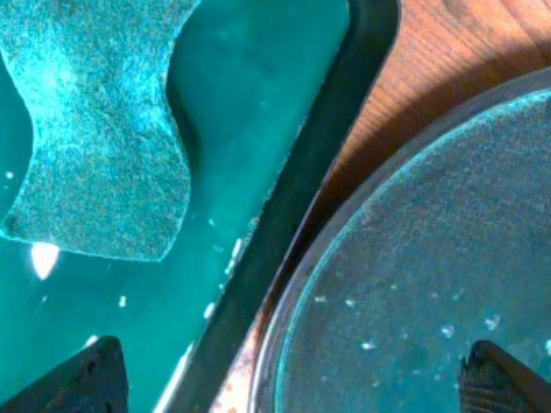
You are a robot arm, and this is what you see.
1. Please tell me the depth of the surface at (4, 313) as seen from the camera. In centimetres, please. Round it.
25 cm from the camera.
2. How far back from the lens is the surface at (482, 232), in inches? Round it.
Around 11 in.
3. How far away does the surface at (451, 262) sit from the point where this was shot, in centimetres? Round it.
Somewhere near 27 cm.
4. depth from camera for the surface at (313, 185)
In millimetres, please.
Maybe 219 mm.
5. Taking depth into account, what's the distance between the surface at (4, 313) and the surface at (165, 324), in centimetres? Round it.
7 cm
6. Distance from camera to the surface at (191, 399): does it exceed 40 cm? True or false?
False.
